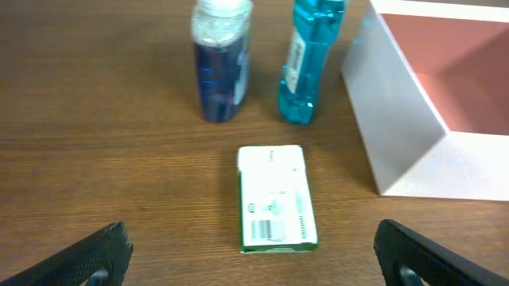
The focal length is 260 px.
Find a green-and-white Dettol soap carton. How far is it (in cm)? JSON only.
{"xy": [278, 226], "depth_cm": 18.8}
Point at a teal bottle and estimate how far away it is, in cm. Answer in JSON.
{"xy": [319, 14], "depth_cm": 19.9}
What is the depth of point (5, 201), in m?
0.21
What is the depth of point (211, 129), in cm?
27.3
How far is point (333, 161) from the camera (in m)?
0.26
